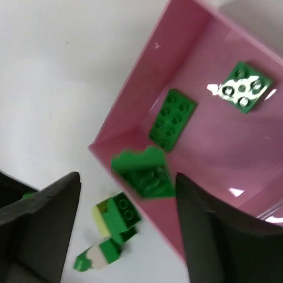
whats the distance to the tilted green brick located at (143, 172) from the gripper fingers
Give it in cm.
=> ~1.5 cm
